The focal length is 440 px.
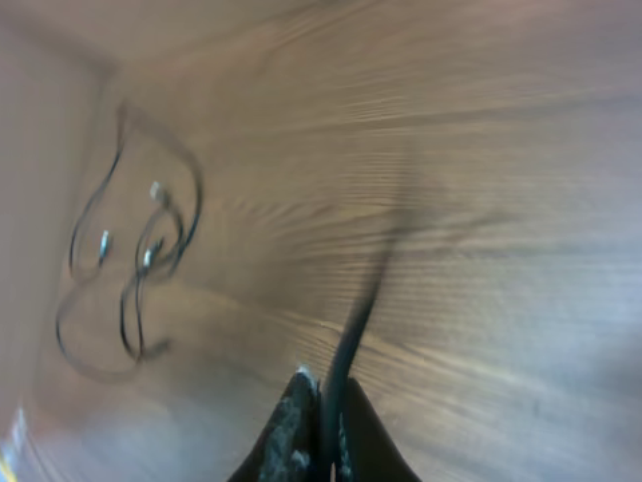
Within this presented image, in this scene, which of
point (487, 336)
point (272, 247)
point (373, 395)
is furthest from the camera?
point (272, 247)

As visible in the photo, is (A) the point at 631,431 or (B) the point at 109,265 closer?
(A) the point at 631,431

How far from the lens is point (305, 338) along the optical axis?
451 millimetres

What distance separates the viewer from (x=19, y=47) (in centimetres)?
79.7

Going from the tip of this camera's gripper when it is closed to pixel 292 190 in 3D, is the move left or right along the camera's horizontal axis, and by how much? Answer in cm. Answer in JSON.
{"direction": "left", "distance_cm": 3.6}

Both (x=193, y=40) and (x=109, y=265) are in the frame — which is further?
(x=109, y=265)

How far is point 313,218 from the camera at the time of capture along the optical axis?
475mm

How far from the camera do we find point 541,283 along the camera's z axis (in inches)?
12.56

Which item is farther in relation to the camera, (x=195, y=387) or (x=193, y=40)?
(x=193, y=40)

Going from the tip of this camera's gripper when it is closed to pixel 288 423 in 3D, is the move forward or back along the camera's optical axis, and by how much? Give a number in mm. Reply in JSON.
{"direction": "back", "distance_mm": 24}

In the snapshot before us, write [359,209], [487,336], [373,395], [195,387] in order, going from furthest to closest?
1. [195,387]
2. [359,209]
3. [373,395]
4. [487,336]

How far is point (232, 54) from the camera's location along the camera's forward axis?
2.088ft

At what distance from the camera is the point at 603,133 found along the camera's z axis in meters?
0.310

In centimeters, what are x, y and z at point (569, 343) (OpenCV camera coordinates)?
(17.6, 7.3, 30.1)

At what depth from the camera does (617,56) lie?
0.314 metres

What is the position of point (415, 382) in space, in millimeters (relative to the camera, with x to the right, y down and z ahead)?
(81, 120, 368)

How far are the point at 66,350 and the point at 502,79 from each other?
0.820 metres

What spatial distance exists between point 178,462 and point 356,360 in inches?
11.70

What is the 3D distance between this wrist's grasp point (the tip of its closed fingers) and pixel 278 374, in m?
0.388

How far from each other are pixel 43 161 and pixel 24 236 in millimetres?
147

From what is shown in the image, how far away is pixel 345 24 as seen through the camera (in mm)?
499

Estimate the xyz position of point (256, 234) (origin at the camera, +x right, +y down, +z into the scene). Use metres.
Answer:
(-0.078, -0.007, 0.529)

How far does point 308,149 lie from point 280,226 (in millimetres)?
95

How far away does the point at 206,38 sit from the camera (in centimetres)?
68.3

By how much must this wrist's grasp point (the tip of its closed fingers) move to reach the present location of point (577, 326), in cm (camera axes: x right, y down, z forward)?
(17.8, 2.6, 20.4)

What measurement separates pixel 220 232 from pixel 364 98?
9.98 inches

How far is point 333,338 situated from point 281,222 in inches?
5.95
